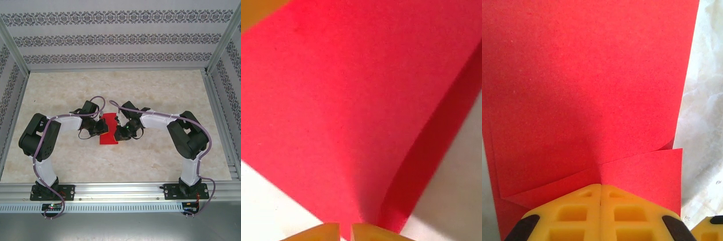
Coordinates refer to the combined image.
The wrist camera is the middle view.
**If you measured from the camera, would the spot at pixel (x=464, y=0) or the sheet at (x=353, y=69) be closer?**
the spot at pixel (x=464, y=0)

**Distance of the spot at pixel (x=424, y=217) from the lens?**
99 mm

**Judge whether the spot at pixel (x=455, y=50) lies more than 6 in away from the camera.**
no

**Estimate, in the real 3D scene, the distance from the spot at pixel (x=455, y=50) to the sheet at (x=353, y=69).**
29 mm

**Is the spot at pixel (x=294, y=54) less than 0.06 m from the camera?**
no

